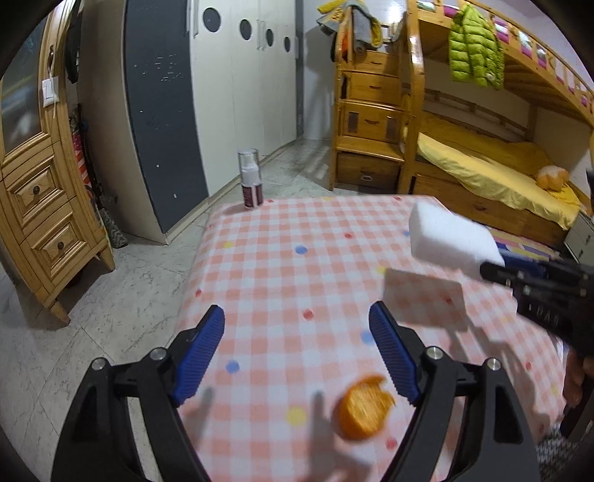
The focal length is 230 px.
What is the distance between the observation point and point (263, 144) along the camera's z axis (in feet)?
5.50

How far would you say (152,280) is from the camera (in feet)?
2.67

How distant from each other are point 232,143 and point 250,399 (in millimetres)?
1443

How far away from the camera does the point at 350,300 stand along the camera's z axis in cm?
22.3

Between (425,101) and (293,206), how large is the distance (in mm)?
2537

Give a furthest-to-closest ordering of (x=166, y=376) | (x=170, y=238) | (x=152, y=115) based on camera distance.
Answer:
(x=170, y=238) → (x=152, y=115) → (x=166, y=376)

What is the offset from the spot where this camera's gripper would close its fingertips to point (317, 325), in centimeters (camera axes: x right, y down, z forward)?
(2.0, 3.4, 7.1)

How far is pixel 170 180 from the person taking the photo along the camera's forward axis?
900mm

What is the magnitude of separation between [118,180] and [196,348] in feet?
3.70

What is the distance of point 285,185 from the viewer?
146.4 cm

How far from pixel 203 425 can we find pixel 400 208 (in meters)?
0.41

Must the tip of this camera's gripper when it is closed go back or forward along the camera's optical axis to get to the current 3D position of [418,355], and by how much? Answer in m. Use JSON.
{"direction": "back", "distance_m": 0.061}

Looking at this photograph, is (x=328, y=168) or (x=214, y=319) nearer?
(x=214, y=319)

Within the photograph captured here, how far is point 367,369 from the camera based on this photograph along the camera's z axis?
0.17 metres

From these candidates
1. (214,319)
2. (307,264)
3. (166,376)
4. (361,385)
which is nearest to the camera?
(166,376)

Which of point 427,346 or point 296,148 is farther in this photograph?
point 296,148

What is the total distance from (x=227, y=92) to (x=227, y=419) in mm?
1461

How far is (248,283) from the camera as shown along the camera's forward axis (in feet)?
0.80

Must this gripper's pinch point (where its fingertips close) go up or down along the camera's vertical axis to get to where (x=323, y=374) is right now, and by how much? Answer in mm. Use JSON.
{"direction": "down", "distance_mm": 65}

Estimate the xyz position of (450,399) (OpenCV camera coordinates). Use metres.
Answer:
(0.047, 0.045, 0.046)

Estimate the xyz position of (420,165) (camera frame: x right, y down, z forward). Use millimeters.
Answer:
(700, -484, 1094)

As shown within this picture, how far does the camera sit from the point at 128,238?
3.407 ft

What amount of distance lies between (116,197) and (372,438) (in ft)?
4.20

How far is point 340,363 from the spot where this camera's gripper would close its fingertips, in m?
0.08

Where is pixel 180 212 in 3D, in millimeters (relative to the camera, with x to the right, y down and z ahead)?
(-572, -191, 1024)

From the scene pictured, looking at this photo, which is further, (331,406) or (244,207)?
(244,207)

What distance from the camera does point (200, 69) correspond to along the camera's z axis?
801 millimetres
